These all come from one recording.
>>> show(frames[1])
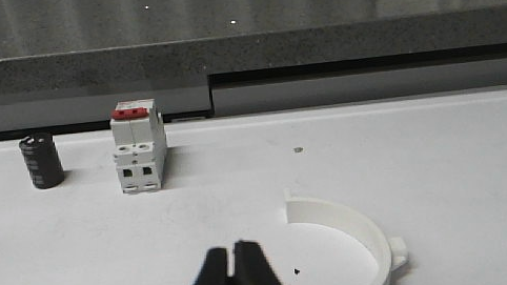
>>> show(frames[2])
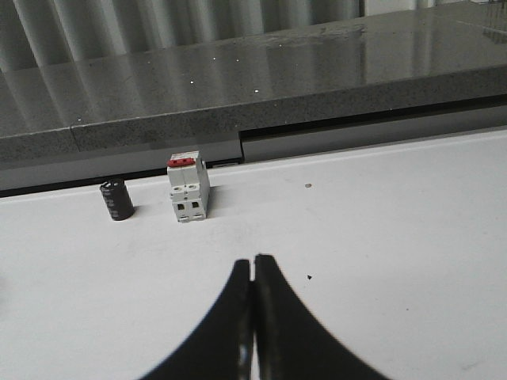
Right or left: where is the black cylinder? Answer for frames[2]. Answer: Left.
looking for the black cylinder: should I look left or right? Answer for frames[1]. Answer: Left.
